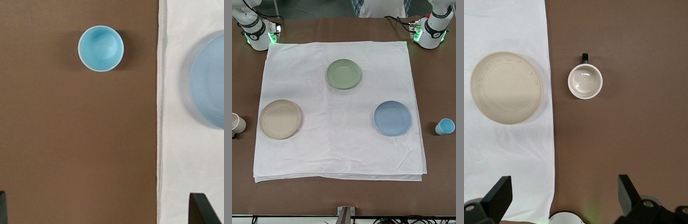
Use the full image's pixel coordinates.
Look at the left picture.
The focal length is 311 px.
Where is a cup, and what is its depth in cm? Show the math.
Pixel: (100, 47)
Endpoints: (101, 25), (101, 72)
Size in the image = 72 - 25 = 47 px
Actual size: about 8.3 cm
Distance from the camera = focal length * actual size / size in the image = 311 * 8.3 / 47 = 54.9 cm
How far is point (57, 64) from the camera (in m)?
0.605
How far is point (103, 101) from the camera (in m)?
0.617
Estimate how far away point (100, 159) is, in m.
0.639
